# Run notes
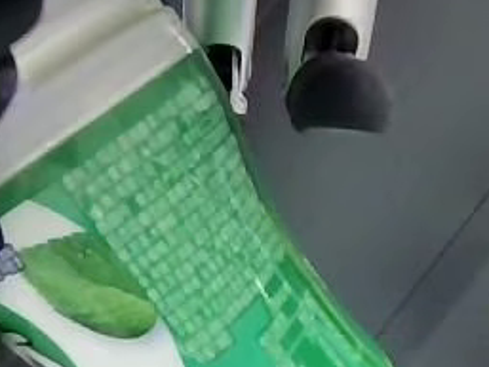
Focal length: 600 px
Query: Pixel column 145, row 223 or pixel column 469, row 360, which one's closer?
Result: pixel column 145, row 223
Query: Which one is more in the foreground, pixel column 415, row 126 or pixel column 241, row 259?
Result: pixel column 241, row 259
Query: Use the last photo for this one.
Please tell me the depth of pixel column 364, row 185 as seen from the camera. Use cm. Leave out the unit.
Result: 54.9
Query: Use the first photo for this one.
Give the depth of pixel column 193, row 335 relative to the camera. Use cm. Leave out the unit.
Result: 10.2
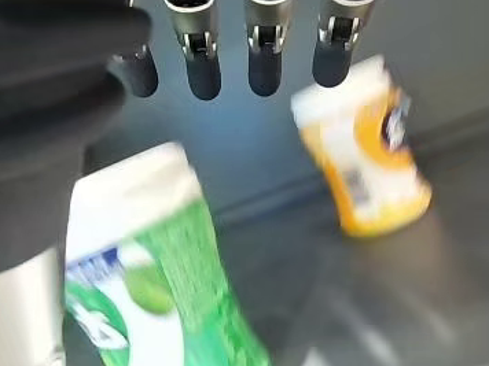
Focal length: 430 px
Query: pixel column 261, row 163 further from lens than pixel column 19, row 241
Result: yes
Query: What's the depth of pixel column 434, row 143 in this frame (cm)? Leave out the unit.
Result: 35.8
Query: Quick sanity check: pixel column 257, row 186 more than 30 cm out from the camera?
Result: yes
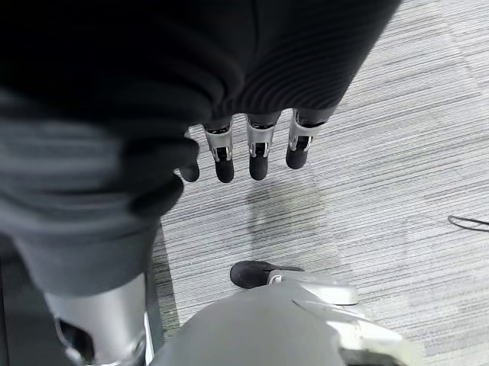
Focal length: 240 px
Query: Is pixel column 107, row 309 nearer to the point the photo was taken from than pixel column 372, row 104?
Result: yes
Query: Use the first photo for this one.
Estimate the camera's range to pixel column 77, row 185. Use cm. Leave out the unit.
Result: 9.1
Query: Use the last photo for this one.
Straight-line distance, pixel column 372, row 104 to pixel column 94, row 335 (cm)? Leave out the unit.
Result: 69.3
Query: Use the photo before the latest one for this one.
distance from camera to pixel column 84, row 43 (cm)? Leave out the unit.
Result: 5.6
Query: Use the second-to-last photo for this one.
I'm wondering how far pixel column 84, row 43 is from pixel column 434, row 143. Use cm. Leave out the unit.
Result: 35.0
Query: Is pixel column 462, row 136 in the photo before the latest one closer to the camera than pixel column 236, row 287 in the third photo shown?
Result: yes
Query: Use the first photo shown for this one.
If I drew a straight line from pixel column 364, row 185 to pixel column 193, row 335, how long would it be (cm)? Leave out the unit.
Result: 46.1
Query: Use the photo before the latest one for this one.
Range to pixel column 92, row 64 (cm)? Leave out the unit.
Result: 6.0
